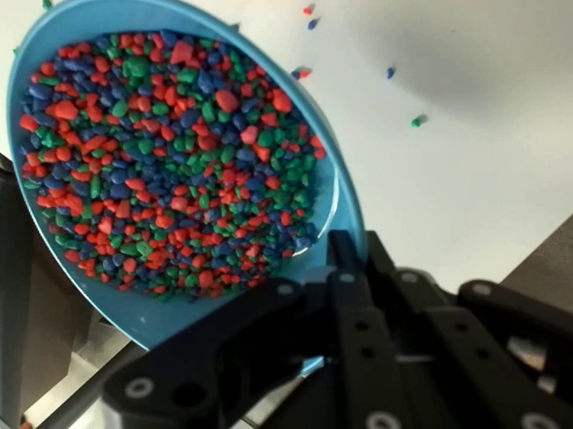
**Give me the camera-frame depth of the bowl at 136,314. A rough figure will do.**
approximately 22 cm

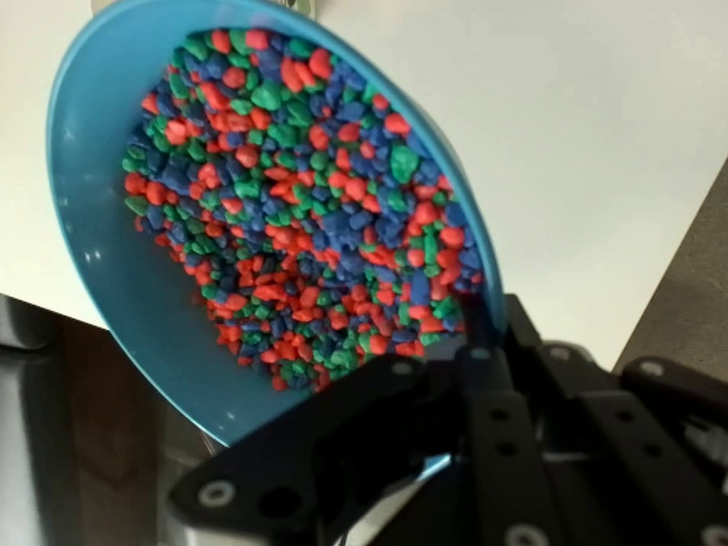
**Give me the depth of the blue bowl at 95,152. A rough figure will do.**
approximately 20 cm

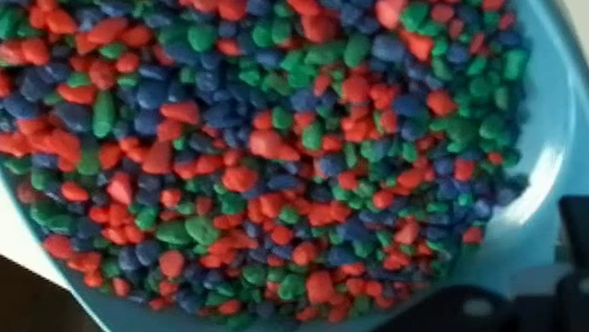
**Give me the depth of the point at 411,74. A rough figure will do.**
approximately 18 cm

